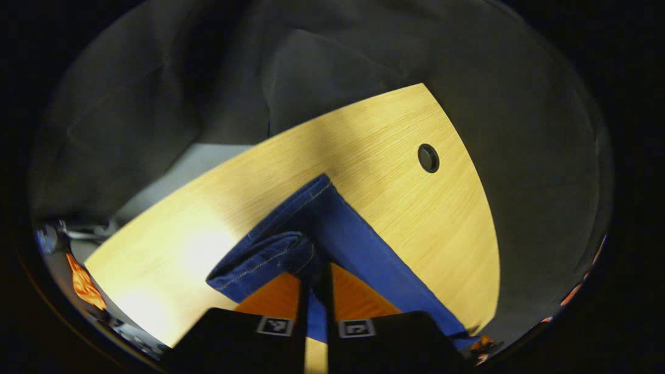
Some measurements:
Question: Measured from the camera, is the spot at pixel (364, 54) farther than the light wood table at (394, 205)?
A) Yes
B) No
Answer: A

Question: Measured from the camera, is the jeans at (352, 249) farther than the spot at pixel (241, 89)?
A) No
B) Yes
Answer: A

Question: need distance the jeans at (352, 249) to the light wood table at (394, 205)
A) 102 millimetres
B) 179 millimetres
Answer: A

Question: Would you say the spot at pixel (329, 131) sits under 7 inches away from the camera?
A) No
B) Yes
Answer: A

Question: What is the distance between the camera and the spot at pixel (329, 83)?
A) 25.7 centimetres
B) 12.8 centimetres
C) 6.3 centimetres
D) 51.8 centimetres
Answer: D

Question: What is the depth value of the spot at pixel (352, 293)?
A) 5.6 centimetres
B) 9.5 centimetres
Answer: B

